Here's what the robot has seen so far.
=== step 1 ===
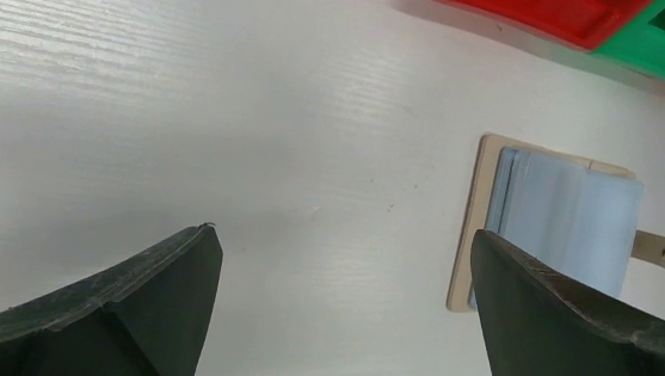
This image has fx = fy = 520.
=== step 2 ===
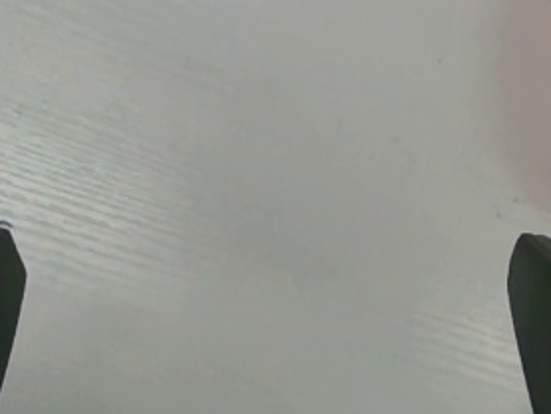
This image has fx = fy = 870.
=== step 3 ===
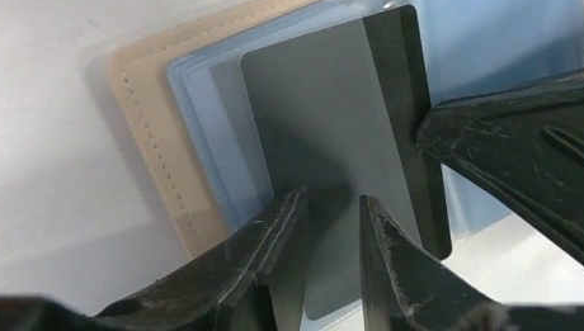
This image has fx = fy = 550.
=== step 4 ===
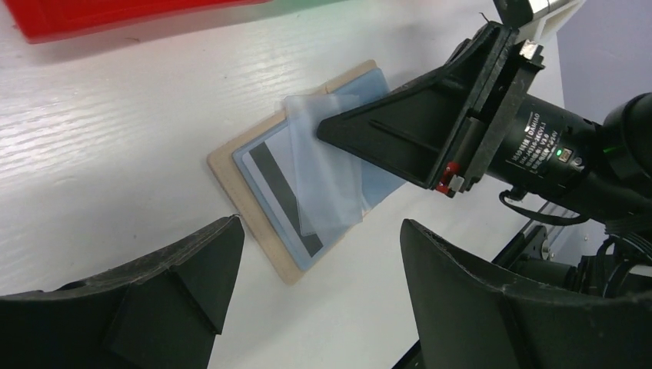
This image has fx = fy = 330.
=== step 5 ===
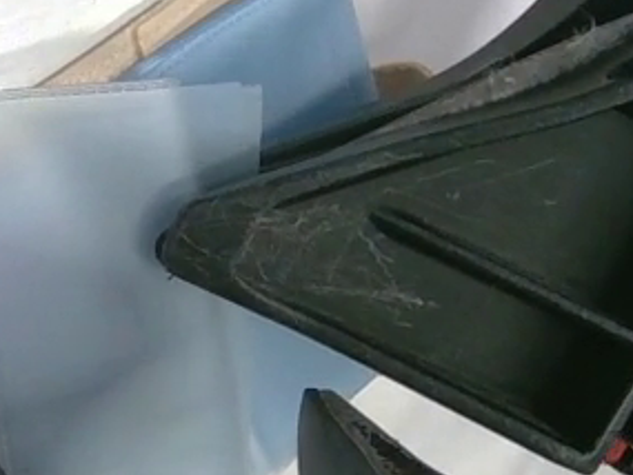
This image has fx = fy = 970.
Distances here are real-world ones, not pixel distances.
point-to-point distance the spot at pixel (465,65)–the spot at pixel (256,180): 6.2 cm
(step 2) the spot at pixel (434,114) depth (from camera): 35.9 cm
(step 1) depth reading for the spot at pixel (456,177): 28.7 cm
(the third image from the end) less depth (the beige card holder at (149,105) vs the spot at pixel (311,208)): the beige card holder at (149,105)
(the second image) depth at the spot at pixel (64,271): 30.2 cm
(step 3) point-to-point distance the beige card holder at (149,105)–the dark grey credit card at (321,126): 4.7 cm
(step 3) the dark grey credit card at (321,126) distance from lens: 15.5 cm
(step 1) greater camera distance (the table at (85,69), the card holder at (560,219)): the card holder
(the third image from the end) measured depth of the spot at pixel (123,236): 14.5 cm
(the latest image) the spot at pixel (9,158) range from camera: 15.5 cm
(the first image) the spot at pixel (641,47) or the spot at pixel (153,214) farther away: the spot at pixel (641,47)
